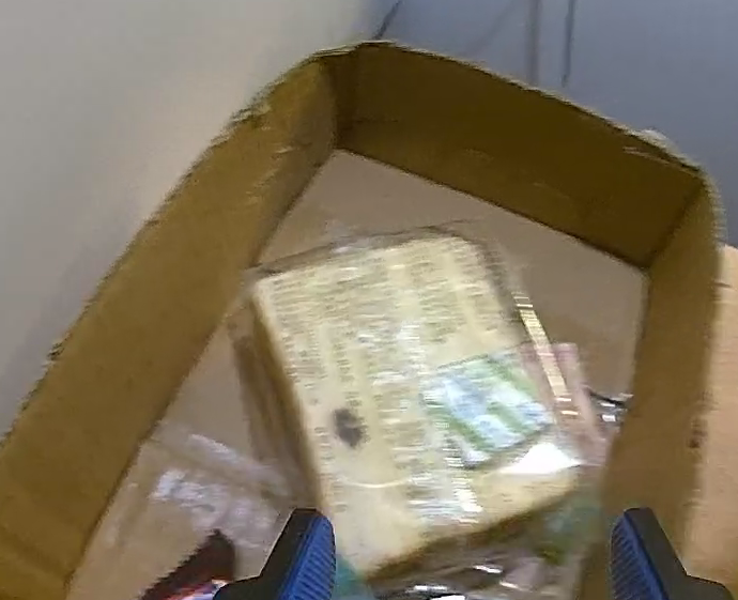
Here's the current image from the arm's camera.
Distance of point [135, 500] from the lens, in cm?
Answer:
It's about 20.1 centimeters away.
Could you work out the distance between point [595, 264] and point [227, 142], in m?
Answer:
roughly 0.164 meters
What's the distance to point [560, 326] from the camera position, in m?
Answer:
It's 0.255 meters away.
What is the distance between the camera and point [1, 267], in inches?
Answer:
Its depth is about 7.3 inches.
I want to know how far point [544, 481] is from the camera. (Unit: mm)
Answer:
I'd estimate 180 millimeters.
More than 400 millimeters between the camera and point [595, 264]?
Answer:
No.
